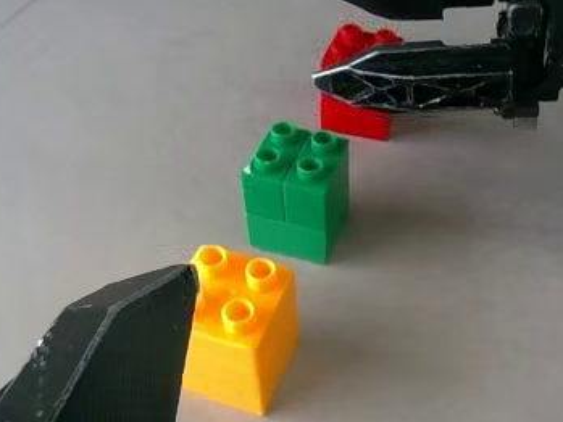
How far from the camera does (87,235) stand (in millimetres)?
252

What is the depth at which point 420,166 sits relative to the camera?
0.271 m

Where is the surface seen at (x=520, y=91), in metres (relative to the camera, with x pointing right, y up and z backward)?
(0.090, 0.046, -0.234)

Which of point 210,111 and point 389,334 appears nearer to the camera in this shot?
point 389,334

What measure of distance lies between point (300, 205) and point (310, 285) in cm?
2.9

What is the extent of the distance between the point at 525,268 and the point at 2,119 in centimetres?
24.1

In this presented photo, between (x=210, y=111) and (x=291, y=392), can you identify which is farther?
(x=210, y=111)

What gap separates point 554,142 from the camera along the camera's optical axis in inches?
10.91

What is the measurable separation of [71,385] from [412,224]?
19.4 centimetres

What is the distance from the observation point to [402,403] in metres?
0.189

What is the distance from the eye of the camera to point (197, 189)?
0.269m

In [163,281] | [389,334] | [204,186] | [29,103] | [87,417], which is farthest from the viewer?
[29,103]

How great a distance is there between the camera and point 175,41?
0.360 m

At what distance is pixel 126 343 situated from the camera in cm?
7.7

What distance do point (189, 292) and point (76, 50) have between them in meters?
0.290

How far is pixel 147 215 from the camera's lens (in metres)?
0.259

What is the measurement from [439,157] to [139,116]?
0.460ft

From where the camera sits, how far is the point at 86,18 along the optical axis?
381 millimetres

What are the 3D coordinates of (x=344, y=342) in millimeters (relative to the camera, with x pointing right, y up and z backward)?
(21, -44, -208)

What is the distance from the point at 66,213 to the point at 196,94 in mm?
93

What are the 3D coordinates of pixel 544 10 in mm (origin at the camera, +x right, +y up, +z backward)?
(93, 72, -220)

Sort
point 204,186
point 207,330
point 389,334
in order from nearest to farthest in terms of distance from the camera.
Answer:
1. point 207,330
2. point 389,334
3. point 204,186
